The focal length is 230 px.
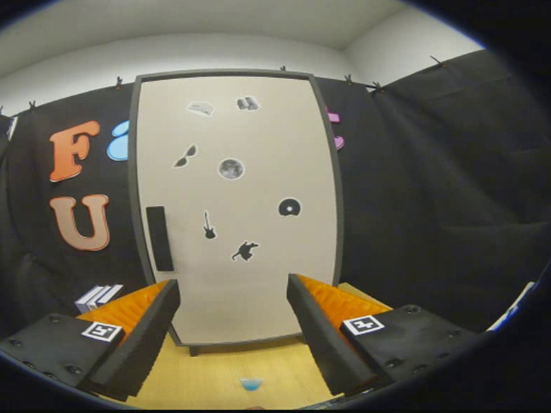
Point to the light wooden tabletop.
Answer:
(224, 374)

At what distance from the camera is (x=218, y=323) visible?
0.43 m

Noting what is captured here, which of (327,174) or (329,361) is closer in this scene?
(329,361)

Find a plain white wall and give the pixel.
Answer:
[210,52]

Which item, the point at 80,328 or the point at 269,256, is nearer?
the point at 80,328

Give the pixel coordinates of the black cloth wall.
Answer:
[443,208]

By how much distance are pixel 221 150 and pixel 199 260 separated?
0.797 feet

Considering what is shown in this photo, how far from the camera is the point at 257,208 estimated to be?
17.08 inches

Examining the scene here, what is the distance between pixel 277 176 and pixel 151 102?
1.030ft

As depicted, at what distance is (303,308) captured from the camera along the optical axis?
117mm

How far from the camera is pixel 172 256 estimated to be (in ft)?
1.29

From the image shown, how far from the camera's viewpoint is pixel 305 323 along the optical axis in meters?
0.11

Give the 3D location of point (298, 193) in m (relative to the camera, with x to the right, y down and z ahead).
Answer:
(0.047, -0.029, 0.457)

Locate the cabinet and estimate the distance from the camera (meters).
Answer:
[235,208], 0.422 meters

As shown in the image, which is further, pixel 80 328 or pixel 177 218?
pixel 177 218

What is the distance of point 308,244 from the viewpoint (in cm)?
46.3

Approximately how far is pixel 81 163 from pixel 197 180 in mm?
722

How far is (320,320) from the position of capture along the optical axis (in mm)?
93

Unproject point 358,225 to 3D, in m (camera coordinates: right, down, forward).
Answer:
(0.411, 0.103, 1.081)

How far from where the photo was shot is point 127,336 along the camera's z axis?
6.6cm

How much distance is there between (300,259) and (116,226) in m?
0.70
